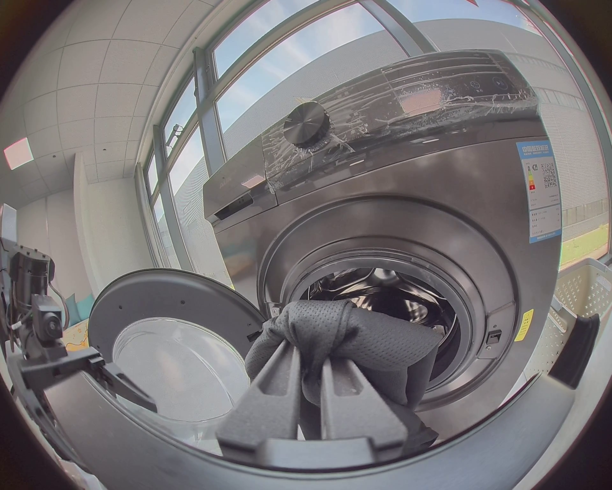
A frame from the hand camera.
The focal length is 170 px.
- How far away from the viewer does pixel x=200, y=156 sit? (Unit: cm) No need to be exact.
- The camera depth at pixel x=200, y=156 is 136cm.
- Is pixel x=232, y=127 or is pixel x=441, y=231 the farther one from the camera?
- Comparing pixel x=441, y=231 and pixel x=232, y=127, the more distant object is pixel x=232, y=127.
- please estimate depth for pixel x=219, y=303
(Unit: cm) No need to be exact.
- The estimated depth of pixel x=219, y=303 from the camera is 27cm.
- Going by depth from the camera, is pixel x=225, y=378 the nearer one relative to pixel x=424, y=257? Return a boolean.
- false
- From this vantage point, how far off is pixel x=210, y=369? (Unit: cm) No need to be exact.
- The distance between the lens and pixel x=210, y=369 is 21cm.
